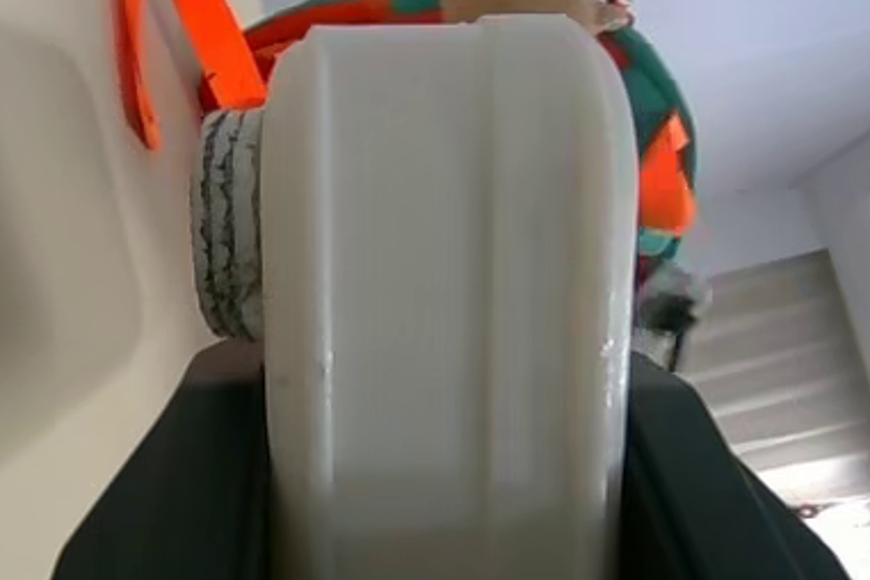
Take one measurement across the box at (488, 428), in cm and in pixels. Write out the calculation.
True span ≈ 2.6 cm
Edges: (268, 428), (624, 428)
Span in the image = 624 - 268 = 356 px
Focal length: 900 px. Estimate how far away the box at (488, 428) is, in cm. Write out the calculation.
Distance = focal length × true span / span in the image = 900 × 2.6 / 356 = 6.6 cm
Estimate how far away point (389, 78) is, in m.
0.066
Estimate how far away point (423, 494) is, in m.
0.065
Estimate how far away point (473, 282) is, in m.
0.065
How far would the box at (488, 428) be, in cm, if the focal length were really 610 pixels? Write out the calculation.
Distance = focal length × true span / span in the image = 610 × 2.6 / 356 = 4.5 cm
